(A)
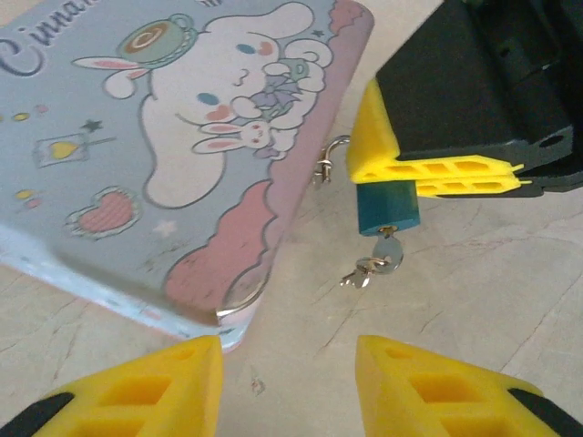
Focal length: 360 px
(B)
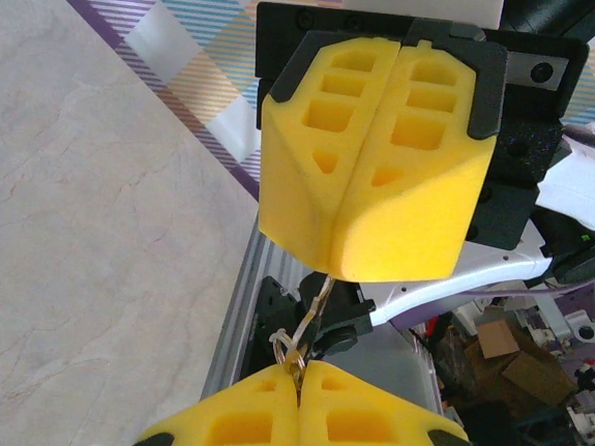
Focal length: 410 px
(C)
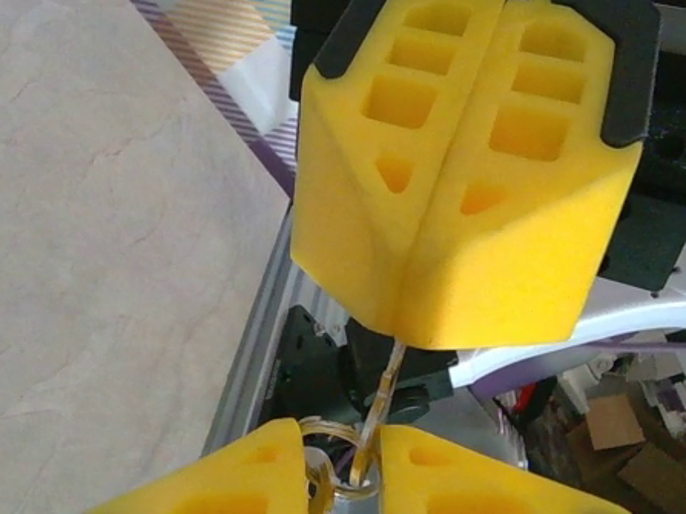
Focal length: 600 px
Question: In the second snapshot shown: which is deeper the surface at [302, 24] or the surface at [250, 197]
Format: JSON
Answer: {"result": "surface at [250, 197]"}

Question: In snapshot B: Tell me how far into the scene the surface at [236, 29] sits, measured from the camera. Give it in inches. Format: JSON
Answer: {"result_in": 24.3}

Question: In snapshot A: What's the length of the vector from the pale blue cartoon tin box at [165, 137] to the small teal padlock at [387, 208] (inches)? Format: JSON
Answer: {"result_in": 3.4}

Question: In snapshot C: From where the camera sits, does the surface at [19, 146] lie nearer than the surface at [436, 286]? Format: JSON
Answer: {"result": false}

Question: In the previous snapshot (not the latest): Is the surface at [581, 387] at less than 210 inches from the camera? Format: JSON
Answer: {"result": true}

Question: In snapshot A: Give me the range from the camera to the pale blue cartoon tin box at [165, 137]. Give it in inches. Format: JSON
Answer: {"result_in": 4.8}

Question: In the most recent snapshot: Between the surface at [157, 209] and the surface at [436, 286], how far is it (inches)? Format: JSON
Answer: {"result_in": 17.2}

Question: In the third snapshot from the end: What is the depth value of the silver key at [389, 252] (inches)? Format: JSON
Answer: {"result_in": 5.5}

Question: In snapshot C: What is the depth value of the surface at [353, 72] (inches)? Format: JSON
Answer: {"result_in": 3.6}

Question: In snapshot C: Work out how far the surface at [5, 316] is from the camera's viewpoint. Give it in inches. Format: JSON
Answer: {"result_in": 13.0}

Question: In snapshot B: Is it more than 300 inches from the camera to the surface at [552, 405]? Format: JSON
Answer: {"result": false}

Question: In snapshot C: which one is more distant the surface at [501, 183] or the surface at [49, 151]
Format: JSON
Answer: {"result": "surface at [49, 151]"}

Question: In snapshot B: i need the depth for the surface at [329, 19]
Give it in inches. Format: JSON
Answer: {"result_in": 5.0}

